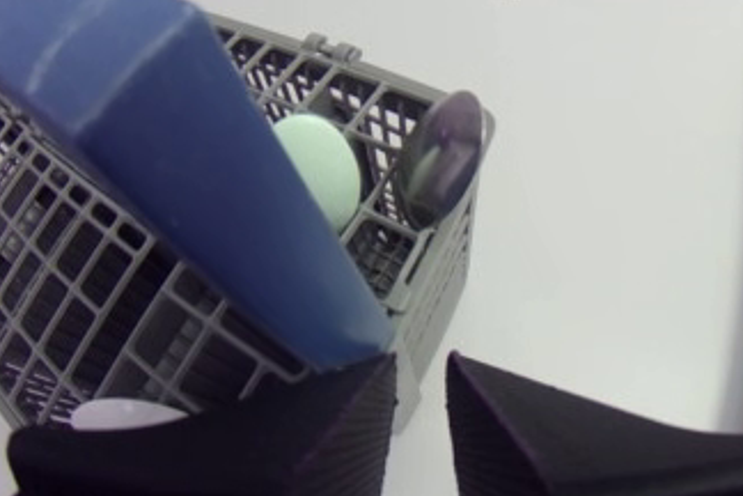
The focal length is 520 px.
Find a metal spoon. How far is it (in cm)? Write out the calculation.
Position in the image: (448, 141)
Opposite edges: (399, 210), (482, 108)
Size in pixels = √((482 - 399)² + (210 - 108)²) = 132 px
Actual size ≈ 3.0 cm
Depth = focal length · actual size / size in pixels = 520 · 3.0 / 132 = 11.8 cm
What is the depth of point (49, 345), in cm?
11.6
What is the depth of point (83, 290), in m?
0.123
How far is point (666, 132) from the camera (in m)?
0.280
